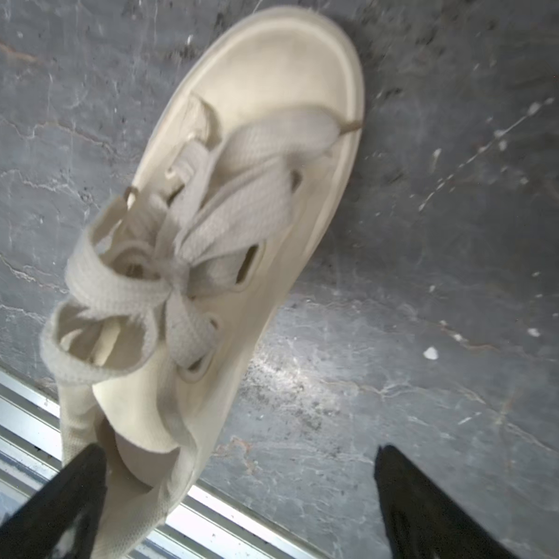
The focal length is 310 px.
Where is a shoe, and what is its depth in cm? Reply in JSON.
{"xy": [188, 259], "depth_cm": 10.1}
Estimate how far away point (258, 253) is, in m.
0.123
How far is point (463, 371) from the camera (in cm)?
18.7
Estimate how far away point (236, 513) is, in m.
0.222
